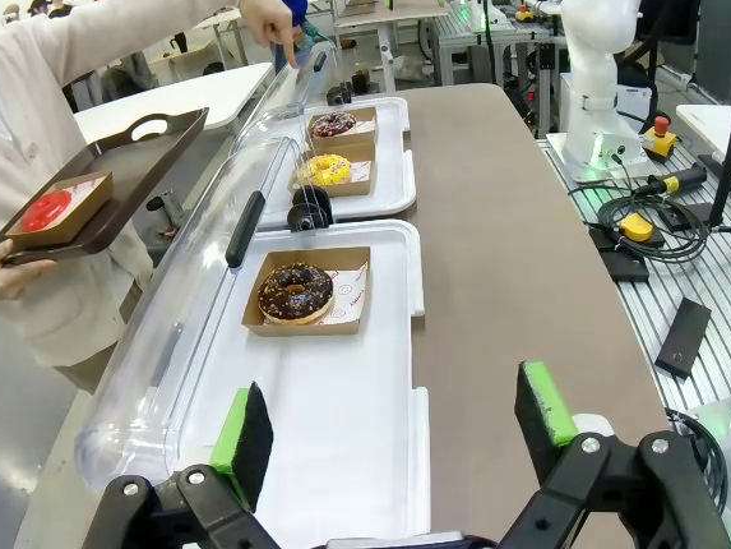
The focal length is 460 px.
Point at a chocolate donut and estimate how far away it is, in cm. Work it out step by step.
Location: (296, 293)
Edges: (259, 294), (332, 294)
Size in the image = 332 − 259 = 73 px
True size ≈ 9.0 cm
Distance = focal length × true size / size in the image = 460 × 9.0 / 73 = 56.7 cm
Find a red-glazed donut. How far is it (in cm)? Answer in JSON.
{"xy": [50, 207], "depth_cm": 45.2}
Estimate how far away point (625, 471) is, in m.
0.083
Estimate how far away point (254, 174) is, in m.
0.477
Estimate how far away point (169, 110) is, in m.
1.418
